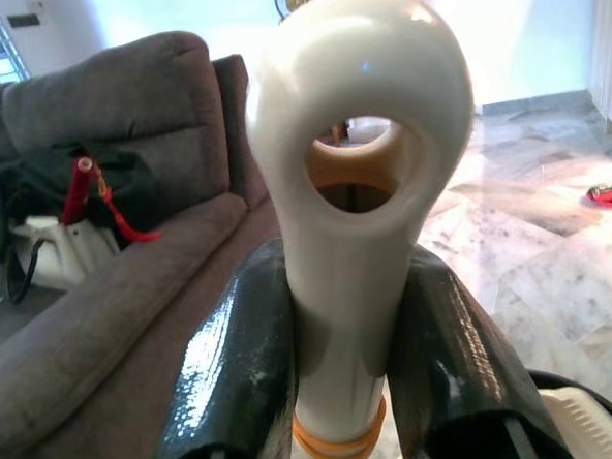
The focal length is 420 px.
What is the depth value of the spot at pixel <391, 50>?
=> around 2.7 in
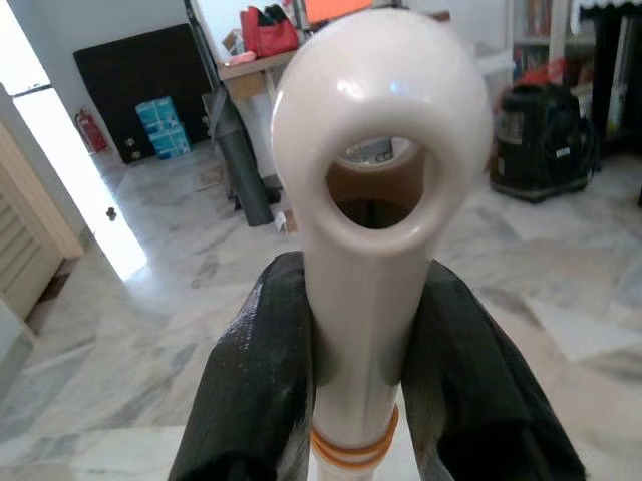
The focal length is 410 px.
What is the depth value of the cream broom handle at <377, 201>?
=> around 2.7 in
